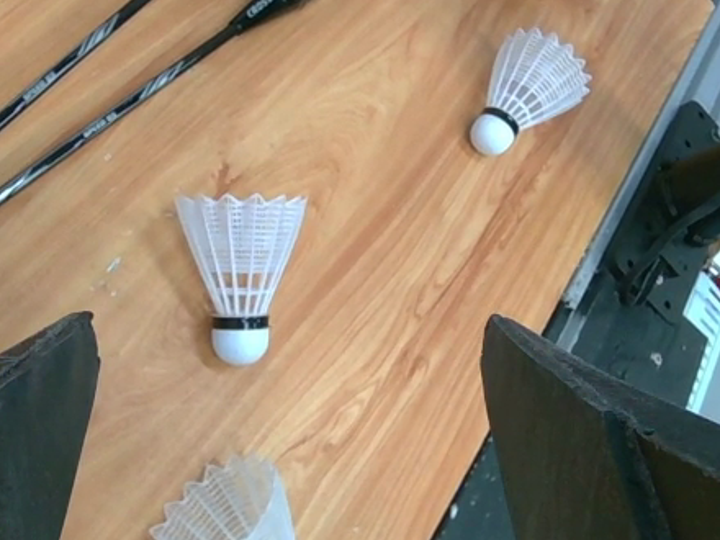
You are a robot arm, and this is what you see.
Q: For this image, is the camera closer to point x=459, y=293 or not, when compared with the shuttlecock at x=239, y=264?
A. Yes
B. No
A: B
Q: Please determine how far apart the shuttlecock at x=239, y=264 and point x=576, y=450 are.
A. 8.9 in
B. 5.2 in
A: A
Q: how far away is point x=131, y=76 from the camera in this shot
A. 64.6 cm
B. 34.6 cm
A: B
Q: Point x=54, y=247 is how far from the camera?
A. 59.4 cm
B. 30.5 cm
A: B
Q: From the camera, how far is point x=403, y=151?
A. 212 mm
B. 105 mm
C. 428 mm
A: C
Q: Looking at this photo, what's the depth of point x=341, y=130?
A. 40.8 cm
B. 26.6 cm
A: A
